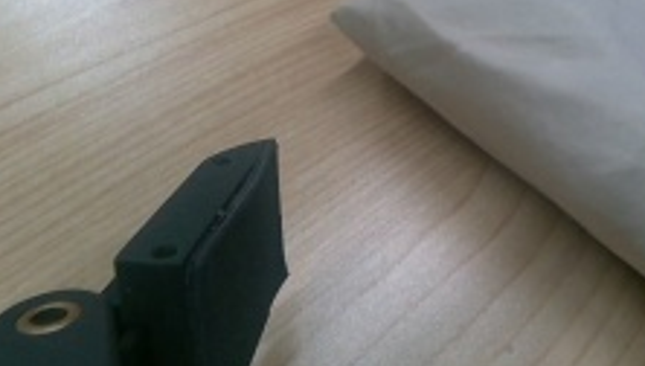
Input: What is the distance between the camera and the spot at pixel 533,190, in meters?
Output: 0.135
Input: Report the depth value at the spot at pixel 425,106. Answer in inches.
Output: 5.8
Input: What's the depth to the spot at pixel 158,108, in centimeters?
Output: 15.0
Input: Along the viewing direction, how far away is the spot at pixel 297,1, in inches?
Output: 6.6
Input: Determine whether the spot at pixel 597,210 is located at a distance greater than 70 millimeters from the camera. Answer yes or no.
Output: Yes.
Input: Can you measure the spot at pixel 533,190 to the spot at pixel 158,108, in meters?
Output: 0.087
